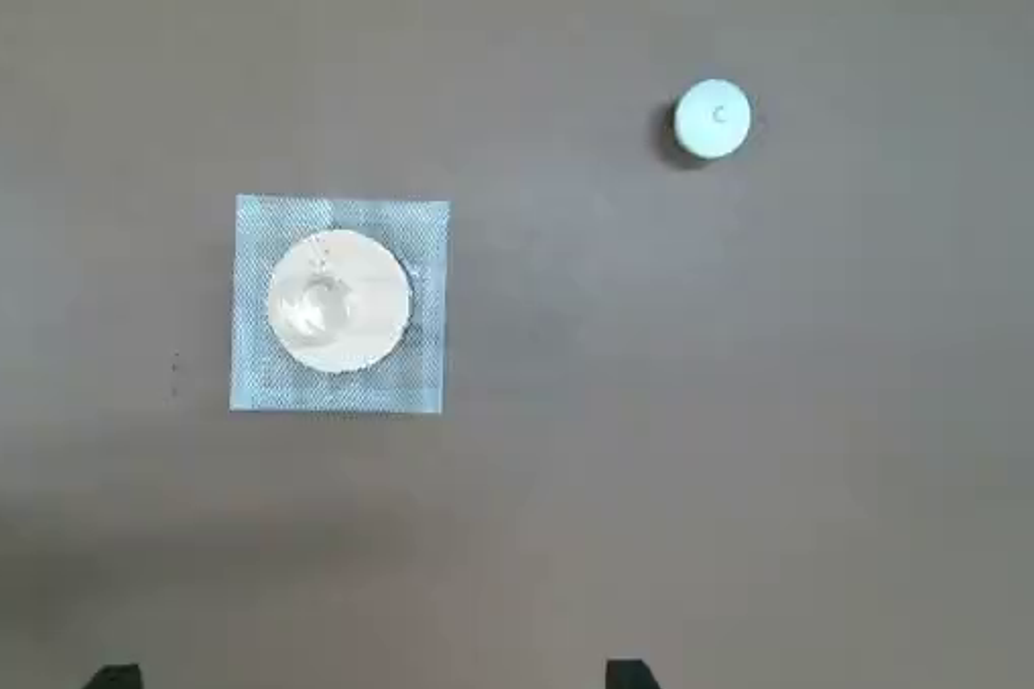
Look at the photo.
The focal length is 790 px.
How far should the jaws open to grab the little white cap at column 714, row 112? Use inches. Something like 2.0in.
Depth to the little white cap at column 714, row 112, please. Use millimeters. Approximately 538mm.
